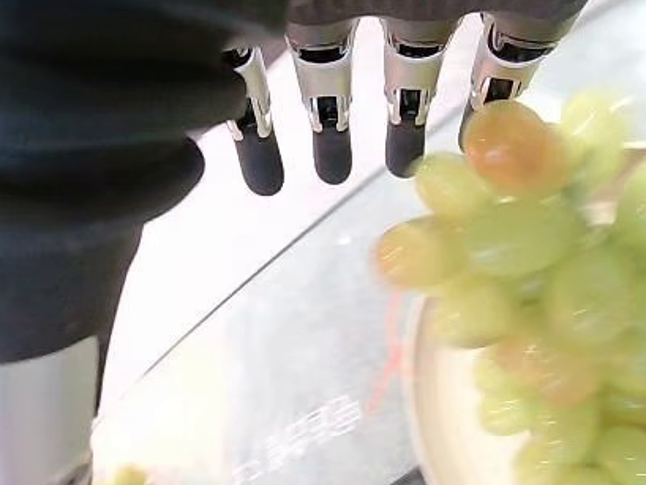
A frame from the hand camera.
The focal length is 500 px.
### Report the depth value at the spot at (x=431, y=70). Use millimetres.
~150 millimetres

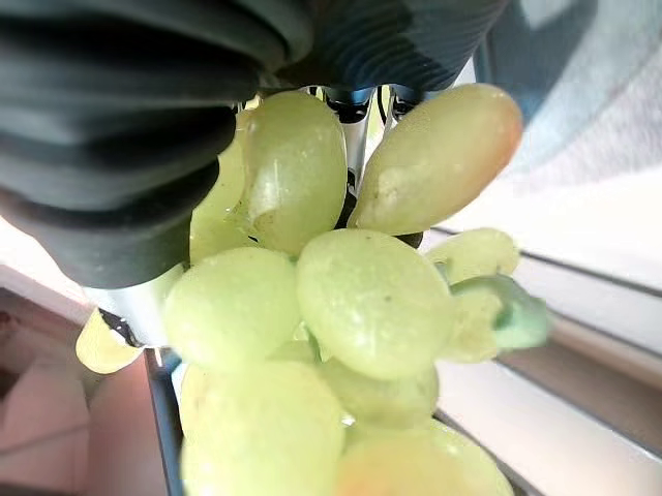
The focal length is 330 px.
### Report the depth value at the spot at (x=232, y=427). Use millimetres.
~61 millimetres

